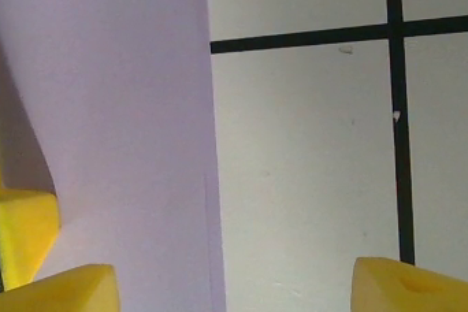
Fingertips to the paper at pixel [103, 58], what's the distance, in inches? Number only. 4.8
